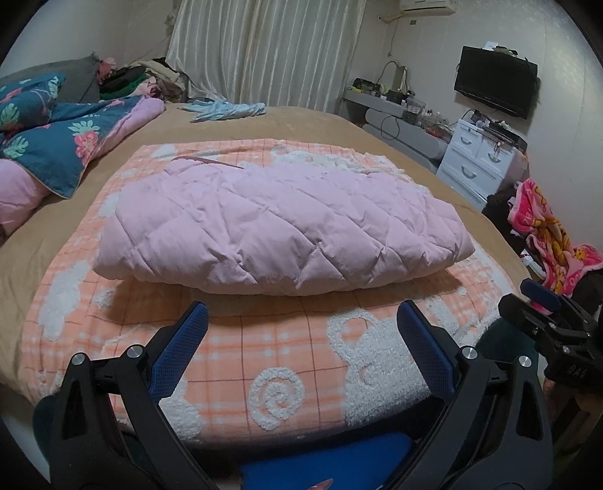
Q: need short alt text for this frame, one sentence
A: Gripper view of a bed with a puffy pink quilted item laid across an orange and white blanket.
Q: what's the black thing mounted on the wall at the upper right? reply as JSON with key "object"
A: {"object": "flat-screen TV"}
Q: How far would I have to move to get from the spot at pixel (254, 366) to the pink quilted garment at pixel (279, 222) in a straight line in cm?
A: About 16.8 centimeters.
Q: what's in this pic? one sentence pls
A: A bedroom seen from a gripper camera, with a pink quilted item lying on a patterned blanket on a bed, and drawers and clutter in the background.
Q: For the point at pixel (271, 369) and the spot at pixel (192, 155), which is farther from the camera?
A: The spot at pixel (192, 155).
